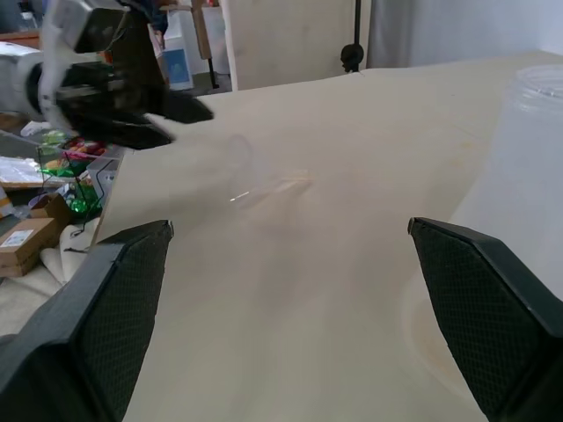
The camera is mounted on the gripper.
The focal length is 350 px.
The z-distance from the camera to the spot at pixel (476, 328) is 0.07 m.
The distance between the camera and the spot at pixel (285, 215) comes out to 0.29 m.
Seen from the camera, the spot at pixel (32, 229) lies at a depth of 0.92 m.
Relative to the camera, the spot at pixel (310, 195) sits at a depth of 0.31 m.
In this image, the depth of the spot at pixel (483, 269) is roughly 0.07 m.
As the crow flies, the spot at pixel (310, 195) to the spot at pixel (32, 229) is 0.92 m.
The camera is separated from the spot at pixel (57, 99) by 0.25 m.
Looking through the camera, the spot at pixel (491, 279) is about 0.07 m away.
